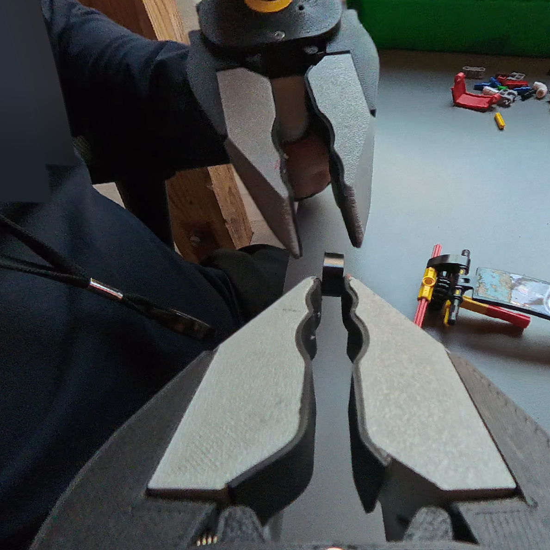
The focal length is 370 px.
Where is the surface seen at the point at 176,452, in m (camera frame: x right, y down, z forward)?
(-0.018, 0.034, 0.070)

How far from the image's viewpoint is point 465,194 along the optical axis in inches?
10.96

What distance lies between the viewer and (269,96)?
7.51 inches

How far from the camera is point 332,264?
141 millimetres

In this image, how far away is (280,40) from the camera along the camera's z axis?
7.90 inches

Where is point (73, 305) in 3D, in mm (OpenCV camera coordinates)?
(-103, 19, 217)

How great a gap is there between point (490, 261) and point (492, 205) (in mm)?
60

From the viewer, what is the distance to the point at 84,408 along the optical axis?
0.194 meters

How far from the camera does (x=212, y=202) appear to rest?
1.078 m

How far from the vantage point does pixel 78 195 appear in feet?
0.880

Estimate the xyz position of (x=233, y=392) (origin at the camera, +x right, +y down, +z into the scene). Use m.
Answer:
(-0.009, 0.027, 0.083)

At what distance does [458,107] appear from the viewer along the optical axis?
0.367 meters

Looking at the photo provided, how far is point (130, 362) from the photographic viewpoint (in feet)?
0.724
